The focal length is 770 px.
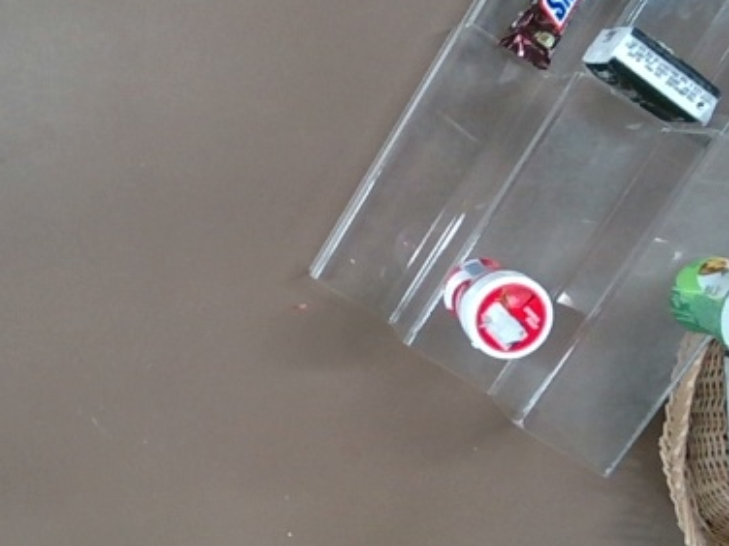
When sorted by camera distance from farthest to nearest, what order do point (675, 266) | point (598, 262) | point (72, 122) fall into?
point (598, 262) → point (72, 122) → point (675, 266)

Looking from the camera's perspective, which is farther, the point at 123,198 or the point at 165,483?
the point at 165,483

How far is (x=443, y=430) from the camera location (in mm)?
663

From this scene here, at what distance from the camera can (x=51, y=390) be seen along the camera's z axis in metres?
0.619

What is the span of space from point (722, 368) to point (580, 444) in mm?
159

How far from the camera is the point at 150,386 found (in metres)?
0.628

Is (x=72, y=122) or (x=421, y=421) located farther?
(x=421, y=421)

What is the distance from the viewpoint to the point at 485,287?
432 mm

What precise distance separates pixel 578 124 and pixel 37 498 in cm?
54.4

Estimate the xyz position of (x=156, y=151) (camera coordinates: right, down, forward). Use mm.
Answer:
(-163, -95, 593)

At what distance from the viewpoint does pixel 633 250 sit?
0.595m

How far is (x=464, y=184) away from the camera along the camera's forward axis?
0.620 metres

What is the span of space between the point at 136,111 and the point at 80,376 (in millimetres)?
223

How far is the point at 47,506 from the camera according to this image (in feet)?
2.099

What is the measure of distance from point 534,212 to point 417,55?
15.3cm

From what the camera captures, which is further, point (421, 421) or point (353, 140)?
point (421, 421)

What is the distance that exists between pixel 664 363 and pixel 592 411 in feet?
0.188

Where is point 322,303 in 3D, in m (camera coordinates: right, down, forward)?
(-0.035, 0.025, 0.629)

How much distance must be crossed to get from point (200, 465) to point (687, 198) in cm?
42.6

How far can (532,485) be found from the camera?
0.684 metres

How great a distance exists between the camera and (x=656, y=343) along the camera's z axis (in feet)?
1.792

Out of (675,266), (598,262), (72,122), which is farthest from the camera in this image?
(598,262)

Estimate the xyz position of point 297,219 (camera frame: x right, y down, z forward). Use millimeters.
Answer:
(-54, -42, 616)
